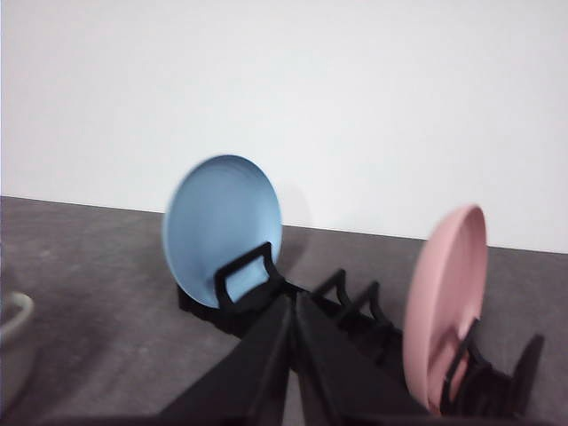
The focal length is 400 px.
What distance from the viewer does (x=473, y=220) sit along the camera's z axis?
0.400 m

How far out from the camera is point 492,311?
55.3 centimetres

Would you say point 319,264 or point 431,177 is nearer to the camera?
point 319,264

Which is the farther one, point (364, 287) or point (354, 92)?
point (354, 92)

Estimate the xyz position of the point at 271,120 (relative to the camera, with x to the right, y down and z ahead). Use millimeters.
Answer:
(-38, -166, 728)

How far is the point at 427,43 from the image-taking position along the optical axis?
0.634m

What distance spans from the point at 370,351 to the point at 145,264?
1.266 feet

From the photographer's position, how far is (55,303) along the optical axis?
1.802 feet

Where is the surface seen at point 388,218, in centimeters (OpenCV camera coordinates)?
(18.1, 1.3, 75.4)

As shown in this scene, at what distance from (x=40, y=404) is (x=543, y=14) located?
31.78 inches

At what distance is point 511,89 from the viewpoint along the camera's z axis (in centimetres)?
63.4

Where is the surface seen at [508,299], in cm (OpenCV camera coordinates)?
(31.2, 12.6, 58.1)

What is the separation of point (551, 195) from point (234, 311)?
0.561m

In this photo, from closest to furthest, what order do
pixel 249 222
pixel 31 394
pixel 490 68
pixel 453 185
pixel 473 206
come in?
pixel 473 206, pixel 31 394, pixel 249 222, pixel 490 68, pixel 453 185

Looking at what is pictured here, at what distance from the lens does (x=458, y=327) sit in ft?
1.455

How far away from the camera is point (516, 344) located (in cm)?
49.4

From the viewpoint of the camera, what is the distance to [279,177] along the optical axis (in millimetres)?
766

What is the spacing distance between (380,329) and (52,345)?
0.385 m

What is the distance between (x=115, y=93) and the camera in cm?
76.9

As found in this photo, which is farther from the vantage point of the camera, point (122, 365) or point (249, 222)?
point (249, 222)

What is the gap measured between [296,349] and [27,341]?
1.196 ft

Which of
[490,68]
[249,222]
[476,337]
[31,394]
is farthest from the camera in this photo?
[490,68]

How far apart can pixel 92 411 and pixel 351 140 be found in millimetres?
544
